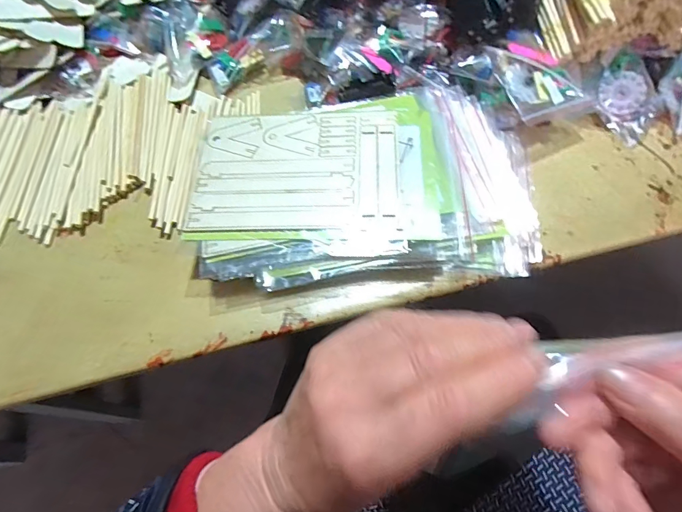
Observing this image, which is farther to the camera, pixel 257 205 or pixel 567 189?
pixel 567 189

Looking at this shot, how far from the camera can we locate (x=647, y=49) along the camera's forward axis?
39.9 centimetres

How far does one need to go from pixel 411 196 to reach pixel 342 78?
0.17m

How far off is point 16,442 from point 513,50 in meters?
1.21

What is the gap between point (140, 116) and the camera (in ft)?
1.43

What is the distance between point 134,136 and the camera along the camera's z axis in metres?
0.42

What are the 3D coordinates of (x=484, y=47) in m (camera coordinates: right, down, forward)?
(0.142, -0.205, 0.392)

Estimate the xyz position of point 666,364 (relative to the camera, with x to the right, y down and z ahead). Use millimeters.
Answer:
(136, 45, 166)

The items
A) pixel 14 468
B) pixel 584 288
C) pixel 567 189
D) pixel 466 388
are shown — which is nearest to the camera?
pixel 466 388

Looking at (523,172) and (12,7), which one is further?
(12,7)

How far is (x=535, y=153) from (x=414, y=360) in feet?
1.04

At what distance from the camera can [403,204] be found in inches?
12.92

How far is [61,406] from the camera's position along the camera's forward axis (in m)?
0.91

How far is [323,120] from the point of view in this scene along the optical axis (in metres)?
0.38

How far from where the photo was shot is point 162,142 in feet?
1.37

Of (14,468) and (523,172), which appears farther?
(14,468)

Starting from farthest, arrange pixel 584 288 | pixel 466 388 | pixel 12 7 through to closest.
pixel 584 288, pixel 12 7, pixel 466 388

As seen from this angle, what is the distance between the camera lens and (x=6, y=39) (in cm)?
42.7

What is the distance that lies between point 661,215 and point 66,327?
533 mm

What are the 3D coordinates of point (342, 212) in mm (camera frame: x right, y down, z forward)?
(1, -36, 328)

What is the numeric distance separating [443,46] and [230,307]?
34.0 cm

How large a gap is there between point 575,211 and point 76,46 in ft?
1.84

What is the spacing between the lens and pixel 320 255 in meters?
0.32
